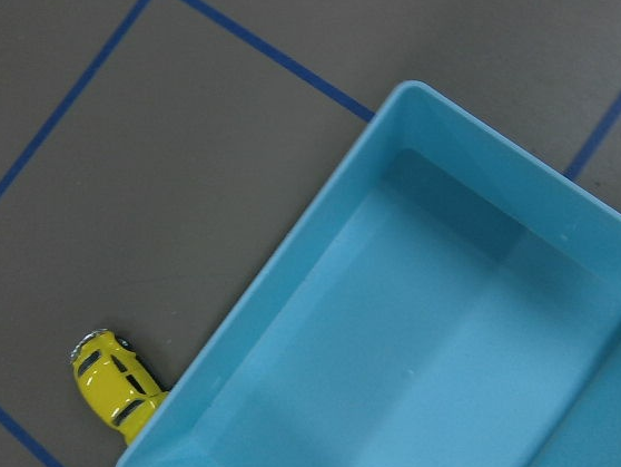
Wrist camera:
From the camera, how far is the spot at (541,357)?
A) 11.0 cm
B) 20.8 cm
C) 39.2 cm
C
The spot at (3,464) — depth?
A) 43.9 cm
B) 62.2 cm
A
what depth is the spot at (72,235) at
A) 46.3 cm
B) 21.2 cm
A
What is the distance between the camera and the spot at (97,149)?
A) 30.0 cm
B) 47.0 cm
C) 19.2 cm
D) 12.3 cm
B
